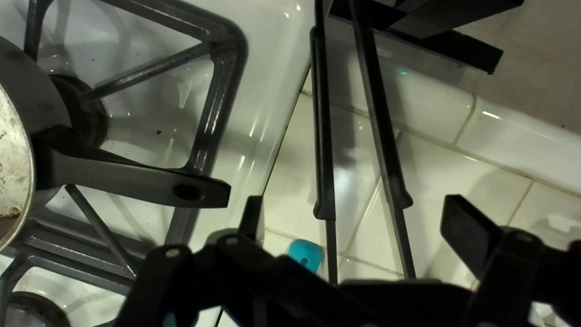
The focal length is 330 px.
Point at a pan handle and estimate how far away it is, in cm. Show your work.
Pixel: (71, 164)
Opposite edges: (34, 155), (208, 177)
Span in the image = √((208 − 34)² + (177 − 155)²) = 175 px
Actual span ≈ 9.9 cm
Depth = focal length × actual span ÷ span in the image = 330 × 9.9 ÷ 175 = 18.7 cm
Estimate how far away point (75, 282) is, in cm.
33.3
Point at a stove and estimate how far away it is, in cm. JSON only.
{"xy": [202, 48], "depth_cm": 21.6}
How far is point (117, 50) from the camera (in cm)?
27.1
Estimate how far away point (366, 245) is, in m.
0.276
